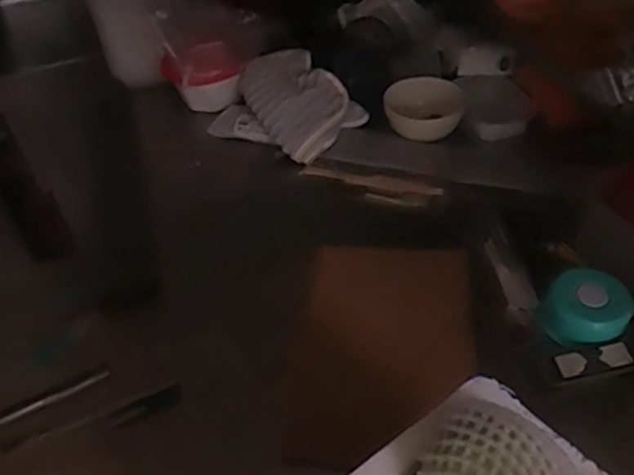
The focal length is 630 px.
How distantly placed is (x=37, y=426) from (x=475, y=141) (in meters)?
1.175

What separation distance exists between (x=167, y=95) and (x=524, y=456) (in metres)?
0.869

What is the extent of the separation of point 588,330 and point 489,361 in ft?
0.332

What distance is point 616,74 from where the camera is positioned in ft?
1.411

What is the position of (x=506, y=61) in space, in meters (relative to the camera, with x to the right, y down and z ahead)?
(0.277, -0.256, 0.914)

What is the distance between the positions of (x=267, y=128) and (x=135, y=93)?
27.3 cm

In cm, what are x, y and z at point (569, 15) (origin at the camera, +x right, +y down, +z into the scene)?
(22.7, -20.0, 56.4)

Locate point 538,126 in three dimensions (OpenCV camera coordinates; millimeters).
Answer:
(302, -151, 857)

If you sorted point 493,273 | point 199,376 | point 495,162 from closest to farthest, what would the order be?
point 493,273, point 495,162, point 199,376

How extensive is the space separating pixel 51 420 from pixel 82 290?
1.231 feet

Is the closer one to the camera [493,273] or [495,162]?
[493,273]

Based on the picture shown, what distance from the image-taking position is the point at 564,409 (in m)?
0.600

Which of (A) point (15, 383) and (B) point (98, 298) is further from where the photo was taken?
(B) point (98, 298)

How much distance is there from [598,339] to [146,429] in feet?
3.461

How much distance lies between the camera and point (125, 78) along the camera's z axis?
970 millimetres

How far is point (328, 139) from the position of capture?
87.0 cm

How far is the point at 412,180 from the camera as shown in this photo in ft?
2.676

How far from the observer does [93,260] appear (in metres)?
1.655

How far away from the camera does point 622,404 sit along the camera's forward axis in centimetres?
60.2

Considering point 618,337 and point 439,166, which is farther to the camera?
point 439,166

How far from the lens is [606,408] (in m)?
0.606

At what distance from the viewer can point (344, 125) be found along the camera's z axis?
0.876 metres

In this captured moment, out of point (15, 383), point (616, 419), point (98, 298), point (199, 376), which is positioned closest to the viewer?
point (616, 419)
